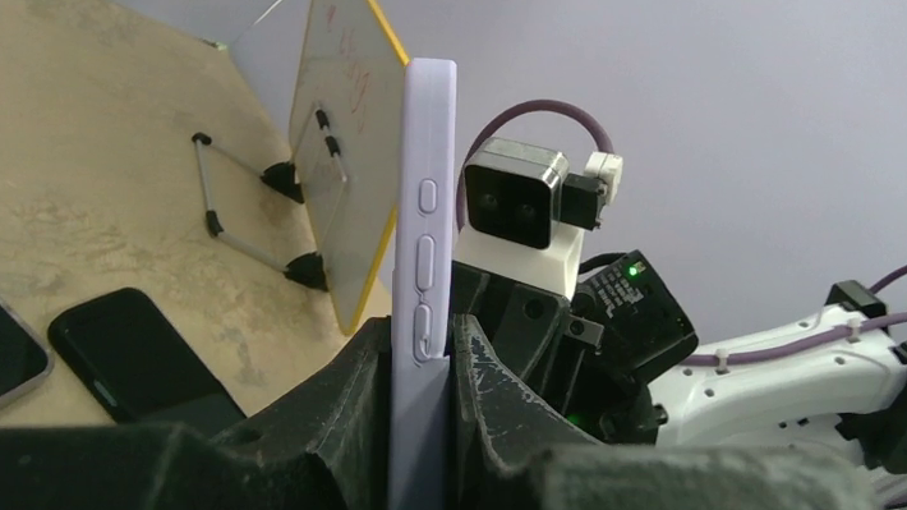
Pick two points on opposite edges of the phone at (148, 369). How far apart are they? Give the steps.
True size ≈ 6.6 cm
Opposite edges: (103, 407), (184, 340)
Size in the image = sqrt((184 - 103)^2 + (407 - 340)^2) = 105 px
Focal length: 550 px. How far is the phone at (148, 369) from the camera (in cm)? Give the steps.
Depth = focal length * true size / size in the image = 550 * 6.6 / 105 = 34.6 cm
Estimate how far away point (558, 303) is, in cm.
22.1
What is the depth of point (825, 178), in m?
0.667
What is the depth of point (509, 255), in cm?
24.3
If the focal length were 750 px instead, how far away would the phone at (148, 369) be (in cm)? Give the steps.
Depth = focal length * true size / size in the image = 750 * 6.6 / 105 = 47.1 cm
